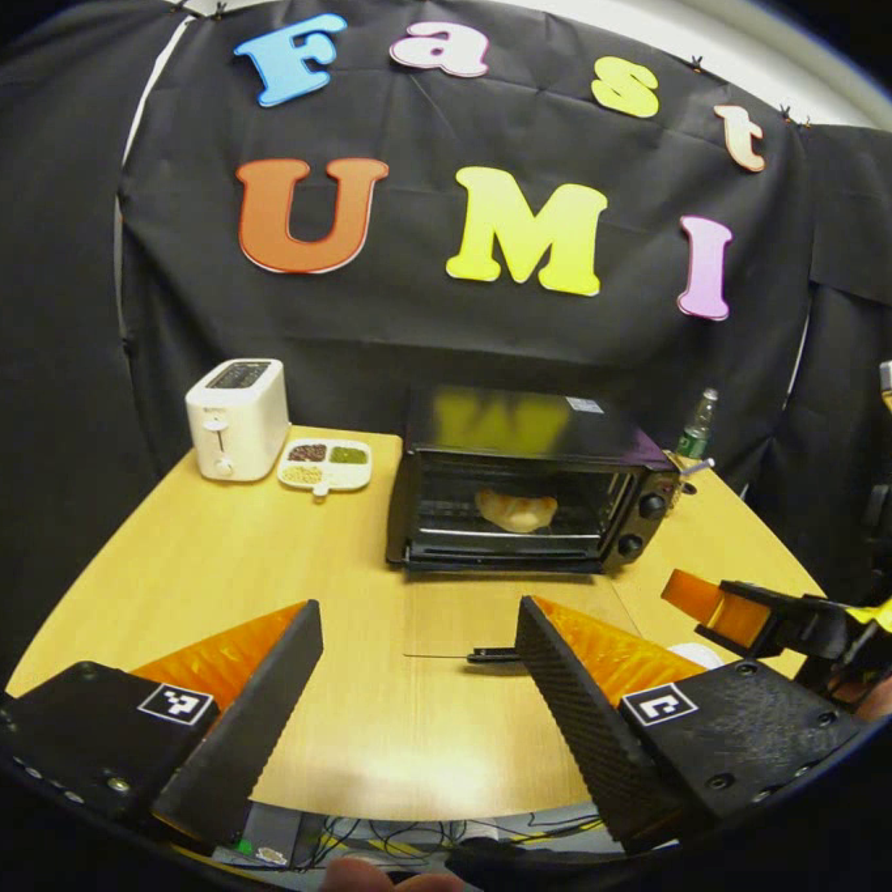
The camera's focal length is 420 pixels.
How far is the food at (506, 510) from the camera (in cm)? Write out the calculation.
True size ~ 9.1 cm
Opposite edges: (478, 507), (552, 517)
Size in the image = sqrt((552 - 478)**2 + (517 - 507)**2) = 75 px
Distance = focal length * true size / size in the image = 420 * 9.1 / 75 = 51.0 cm
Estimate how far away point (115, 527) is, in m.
0.732
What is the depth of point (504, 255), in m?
0.777
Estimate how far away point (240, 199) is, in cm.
64.6
